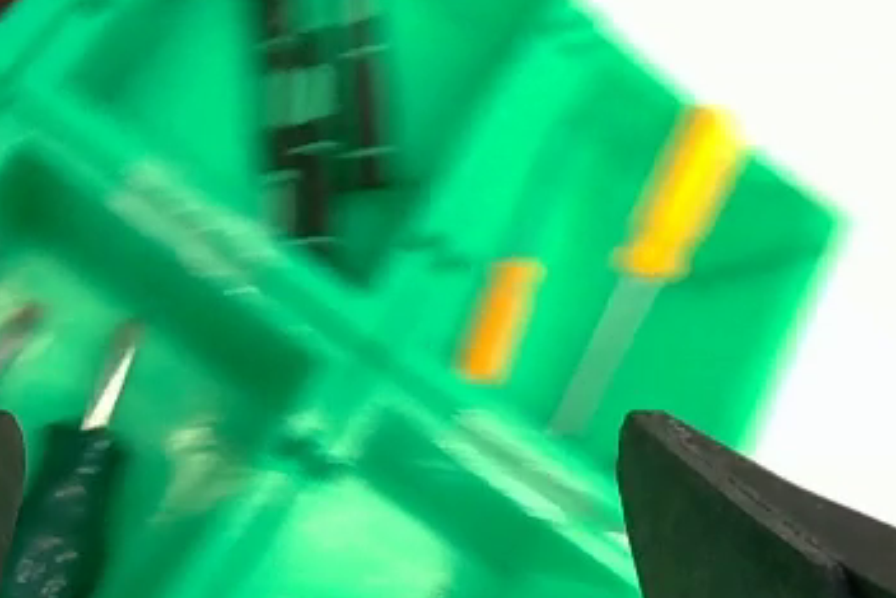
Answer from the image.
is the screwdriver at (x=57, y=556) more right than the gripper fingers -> no
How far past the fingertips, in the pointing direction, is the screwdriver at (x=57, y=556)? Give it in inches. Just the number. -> 1.9
